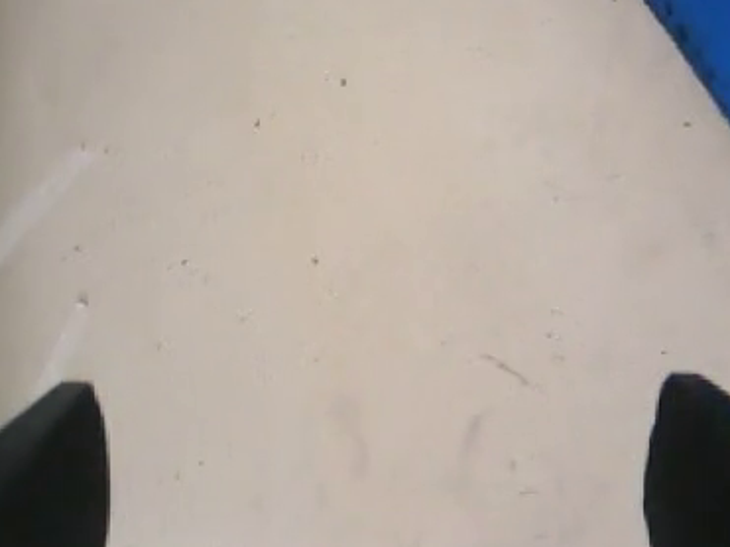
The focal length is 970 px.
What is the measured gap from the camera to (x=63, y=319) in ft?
1.337

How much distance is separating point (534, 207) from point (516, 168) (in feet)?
0.046

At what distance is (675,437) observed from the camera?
11.1cm

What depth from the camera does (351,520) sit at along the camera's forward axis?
0.884 ft

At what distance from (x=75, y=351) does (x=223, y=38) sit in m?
0.139

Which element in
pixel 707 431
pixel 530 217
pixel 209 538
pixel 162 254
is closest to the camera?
pixel 707 431

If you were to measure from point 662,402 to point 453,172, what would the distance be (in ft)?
0.557

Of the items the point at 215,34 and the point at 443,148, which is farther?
the point at 215,34

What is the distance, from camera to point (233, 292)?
33.4 centimetres

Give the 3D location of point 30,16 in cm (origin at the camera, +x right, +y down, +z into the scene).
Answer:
(-18.4, -14.1, 52.8)

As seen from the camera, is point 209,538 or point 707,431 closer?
point 707,431

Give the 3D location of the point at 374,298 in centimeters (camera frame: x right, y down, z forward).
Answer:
(0.3, 0.7, 28.6)

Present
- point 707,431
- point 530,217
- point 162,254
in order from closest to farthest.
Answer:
point 707,431
point 530,217
point 162,254

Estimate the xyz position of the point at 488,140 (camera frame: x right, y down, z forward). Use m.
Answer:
(0.035, -0.038, 0.272)

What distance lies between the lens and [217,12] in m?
0.394

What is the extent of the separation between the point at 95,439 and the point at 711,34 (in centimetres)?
16.4

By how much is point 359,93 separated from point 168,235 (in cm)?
10.2

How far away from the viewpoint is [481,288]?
0.260 m

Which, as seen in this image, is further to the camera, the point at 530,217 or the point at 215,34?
the point at 215,34

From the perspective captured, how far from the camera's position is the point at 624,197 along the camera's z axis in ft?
0.774

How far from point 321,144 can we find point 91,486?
21.8 centimetres

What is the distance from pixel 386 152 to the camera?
300mm

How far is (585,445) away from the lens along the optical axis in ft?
0.743
